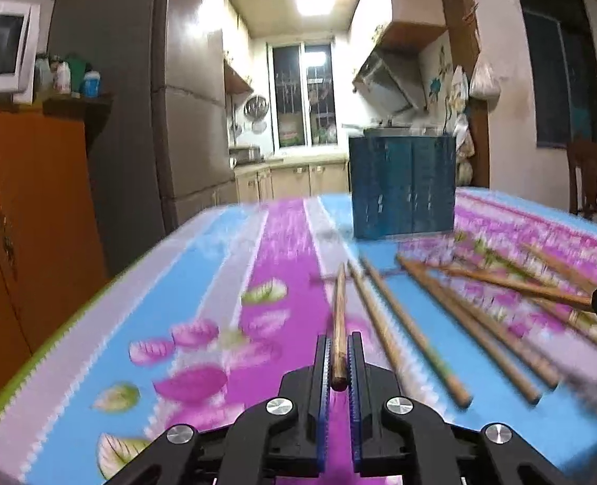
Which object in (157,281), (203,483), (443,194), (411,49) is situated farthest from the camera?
(411,49)

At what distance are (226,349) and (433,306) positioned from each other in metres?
0.160

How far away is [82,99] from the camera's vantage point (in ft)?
2.313

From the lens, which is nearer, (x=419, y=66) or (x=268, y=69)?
(x=419, y=66)

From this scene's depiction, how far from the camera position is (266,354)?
0.662 feet

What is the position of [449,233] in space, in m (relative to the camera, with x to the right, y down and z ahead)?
(0.207, -0.014, 0.412)

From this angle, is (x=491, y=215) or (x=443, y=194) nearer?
(x=443, y=194)

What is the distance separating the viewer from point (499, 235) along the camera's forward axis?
0.386 m

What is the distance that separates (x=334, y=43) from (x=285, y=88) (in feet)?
2.641

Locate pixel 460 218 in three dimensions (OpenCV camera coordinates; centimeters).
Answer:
(27.1, -4.4, 49.7)

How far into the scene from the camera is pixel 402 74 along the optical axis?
2156 millimetres

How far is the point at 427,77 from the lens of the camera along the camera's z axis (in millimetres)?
2068

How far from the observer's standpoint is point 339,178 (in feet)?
10.517

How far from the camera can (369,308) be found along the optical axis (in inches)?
9.49

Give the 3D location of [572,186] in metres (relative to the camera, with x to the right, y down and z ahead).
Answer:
(1.663, -0.376, 1.442)

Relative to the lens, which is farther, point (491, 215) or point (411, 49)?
point (411, 49)

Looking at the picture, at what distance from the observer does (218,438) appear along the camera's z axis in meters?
0.073

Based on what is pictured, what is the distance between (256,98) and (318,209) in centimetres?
323.9

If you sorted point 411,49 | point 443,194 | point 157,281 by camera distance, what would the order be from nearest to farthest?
point 157,281
point 443,194
point 411,49

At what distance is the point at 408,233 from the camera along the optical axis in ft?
1.336

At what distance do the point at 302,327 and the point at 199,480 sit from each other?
0.171m

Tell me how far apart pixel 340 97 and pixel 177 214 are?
10.327ft

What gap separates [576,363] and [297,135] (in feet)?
12.455
